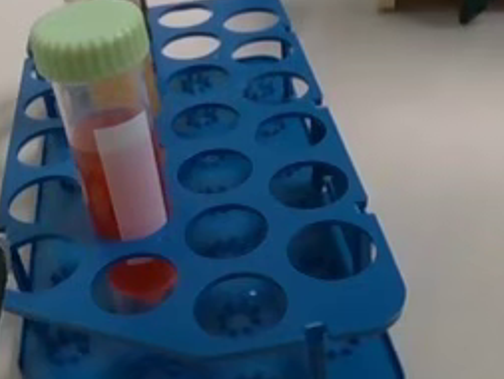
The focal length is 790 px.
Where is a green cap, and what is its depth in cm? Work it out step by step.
Position in the image: (92, 40)
Endpoints: (33, 52), (146, 29)
Size in the image = sqrt((146 - 33)^2 + (52 - 29)^2) = 115 px
Actual size ≈ 3.3 cm
Depth = focal length * actual size / size in the image = 790 * 3.3 / 115 = 22.7 cm
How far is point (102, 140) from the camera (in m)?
0.235
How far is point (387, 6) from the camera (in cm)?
45.6
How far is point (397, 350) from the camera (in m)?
0.261
